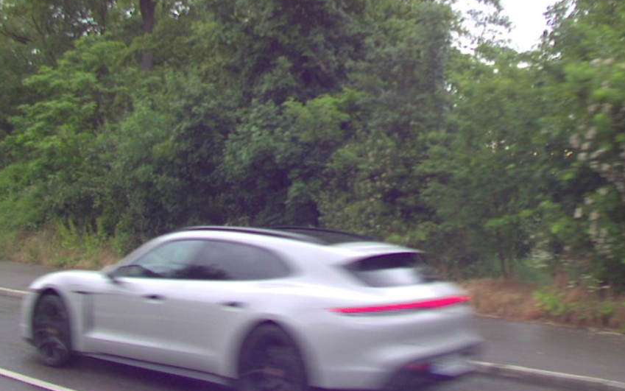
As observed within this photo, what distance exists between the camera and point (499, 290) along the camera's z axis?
5.30 metres

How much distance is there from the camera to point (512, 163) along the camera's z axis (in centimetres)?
1267

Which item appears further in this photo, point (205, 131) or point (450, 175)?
point (205, 131)

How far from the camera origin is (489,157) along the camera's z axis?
39.3ft

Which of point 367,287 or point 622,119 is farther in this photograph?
point 622,119

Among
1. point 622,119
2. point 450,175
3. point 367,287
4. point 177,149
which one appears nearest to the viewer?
point 367,287

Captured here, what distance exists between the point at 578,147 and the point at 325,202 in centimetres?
625

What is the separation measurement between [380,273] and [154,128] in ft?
56.1

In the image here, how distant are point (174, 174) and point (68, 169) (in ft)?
17.2

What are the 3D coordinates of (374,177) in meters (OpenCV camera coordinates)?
(1.32, -0.36, 15.69)

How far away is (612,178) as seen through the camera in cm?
1089

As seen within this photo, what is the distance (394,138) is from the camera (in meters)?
15.6

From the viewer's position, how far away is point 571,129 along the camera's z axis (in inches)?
411

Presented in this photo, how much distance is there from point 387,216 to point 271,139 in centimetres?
314

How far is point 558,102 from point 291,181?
24.8 feet

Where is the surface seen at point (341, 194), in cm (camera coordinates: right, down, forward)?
(65, -2, 1643)

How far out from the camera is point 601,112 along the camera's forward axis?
922 centimetres

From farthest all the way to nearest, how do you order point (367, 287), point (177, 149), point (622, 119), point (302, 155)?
point (177, 149), point (302, 155), point (622, 119), point (367, 287)

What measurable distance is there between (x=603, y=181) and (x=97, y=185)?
16197 millimetres

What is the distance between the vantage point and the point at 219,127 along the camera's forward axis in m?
18.0

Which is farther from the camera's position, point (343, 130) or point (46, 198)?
point (46, 198)

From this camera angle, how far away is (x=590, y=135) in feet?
31.8

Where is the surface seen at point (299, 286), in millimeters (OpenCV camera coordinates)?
(-98, 669, 5532)
